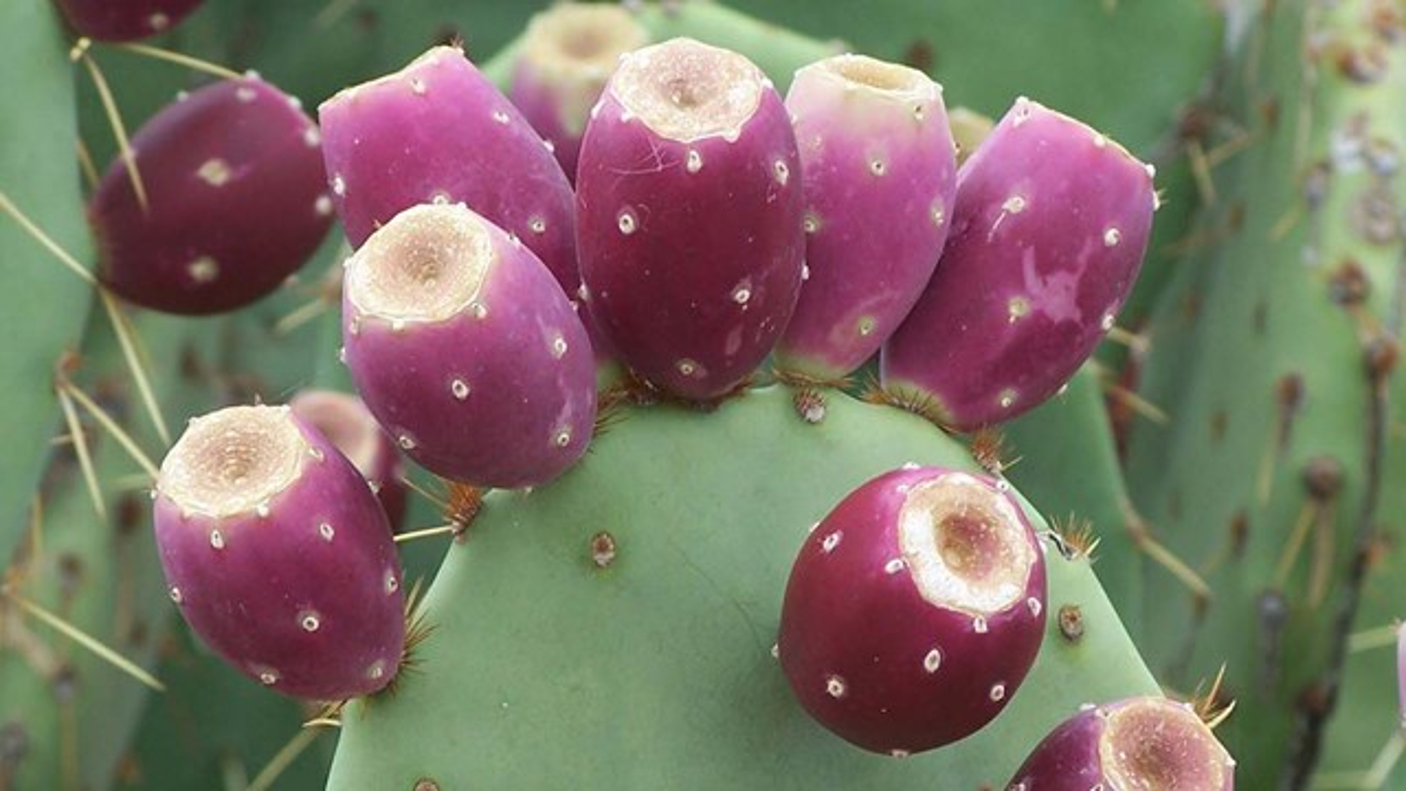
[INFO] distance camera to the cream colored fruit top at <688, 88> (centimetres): 62.3
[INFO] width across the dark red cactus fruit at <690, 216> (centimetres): 3.9
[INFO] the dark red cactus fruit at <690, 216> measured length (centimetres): 6.4
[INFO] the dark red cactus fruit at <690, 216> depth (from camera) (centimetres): 61.8
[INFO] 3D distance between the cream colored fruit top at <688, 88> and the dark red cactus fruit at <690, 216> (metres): 0.024
